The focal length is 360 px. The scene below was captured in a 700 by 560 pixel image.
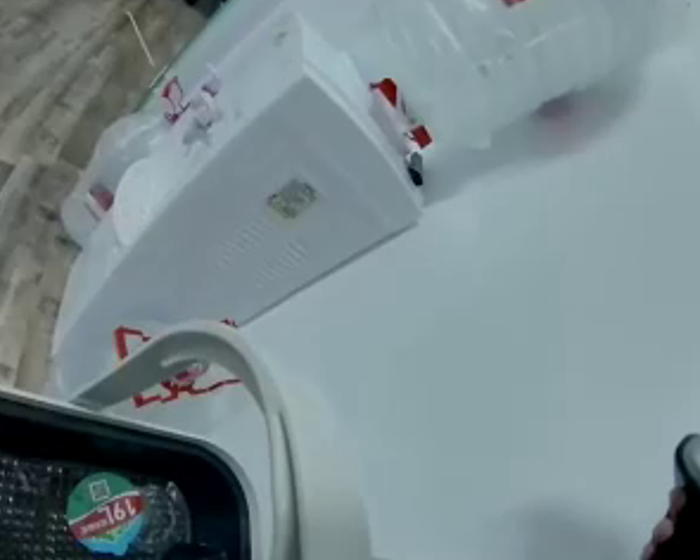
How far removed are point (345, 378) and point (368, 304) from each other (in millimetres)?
120

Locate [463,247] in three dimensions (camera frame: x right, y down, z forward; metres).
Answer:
(0.159, -0.048, 0.511)

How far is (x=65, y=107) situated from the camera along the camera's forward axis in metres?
1.14

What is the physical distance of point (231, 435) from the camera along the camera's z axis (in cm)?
61.0

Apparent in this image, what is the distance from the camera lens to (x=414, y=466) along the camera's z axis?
1.318 ft

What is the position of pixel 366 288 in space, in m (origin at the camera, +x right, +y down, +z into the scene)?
(0.026, 0.012, 0.580)

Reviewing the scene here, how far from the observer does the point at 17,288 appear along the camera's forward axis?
0.71 m

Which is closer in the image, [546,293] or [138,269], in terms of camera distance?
[546,293]

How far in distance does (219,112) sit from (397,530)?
1.964 ft

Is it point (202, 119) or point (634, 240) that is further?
point (202, 119)

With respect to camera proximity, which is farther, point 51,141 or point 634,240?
point 51,141

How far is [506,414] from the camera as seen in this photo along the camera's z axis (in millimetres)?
375

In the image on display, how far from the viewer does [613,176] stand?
432 millimetres

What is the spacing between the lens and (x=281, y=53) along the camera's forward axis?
1.446 ft

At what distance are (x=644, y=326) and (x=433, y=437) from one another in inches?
10.79

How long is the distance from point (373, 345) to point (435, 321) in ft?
0.32

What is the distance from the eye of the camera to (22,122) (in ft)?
3.11

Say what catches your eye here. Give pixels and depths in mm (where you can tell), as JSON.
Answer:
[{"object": "white cabinet", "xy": [274, 214], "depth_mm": 517}, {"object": "white handle", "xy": [300, 487]}]
